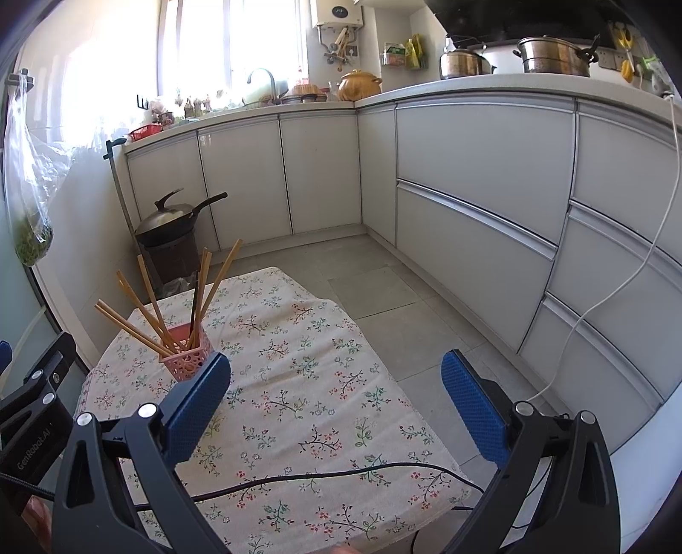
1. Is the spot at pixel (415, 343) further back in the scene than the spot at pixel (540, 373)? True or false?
True.
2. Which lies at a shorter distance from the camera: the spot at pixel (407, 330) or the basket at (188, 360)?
Looks like the basket at (188, 360).
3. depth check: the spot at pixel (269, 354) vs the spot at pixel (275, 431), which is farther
The more distant is the spot at pixel (269, 354).
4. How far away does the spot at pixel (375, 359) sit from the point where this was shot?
Maybe 0.429 meters.
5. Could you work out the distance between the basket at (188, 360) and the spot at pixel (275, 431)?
roughly 0.163 meters
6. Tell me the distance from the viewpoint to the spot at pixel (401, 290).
Close to 1.054 meters.
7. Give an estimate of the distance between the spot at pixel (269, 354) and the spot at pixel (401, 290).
My estimate is 0.725 meters.
